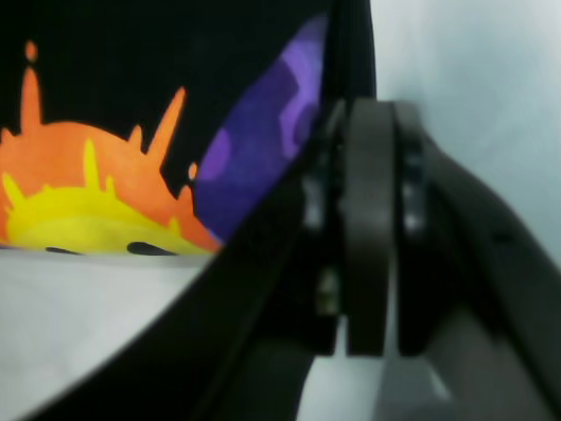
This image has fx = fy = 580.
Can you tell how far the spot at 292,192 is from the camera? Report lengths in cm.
9.4 cm
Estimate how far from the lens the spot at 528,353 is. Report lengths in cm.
6.1 cm
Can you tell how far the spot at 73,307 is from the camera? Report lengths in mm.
245 mm
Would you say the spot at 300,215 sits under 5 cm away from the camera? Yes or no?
no
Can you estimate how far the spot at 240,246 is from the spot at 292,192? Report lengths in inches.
0.6 in
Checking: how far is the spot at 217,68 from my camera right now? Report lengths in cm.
18.4 cm
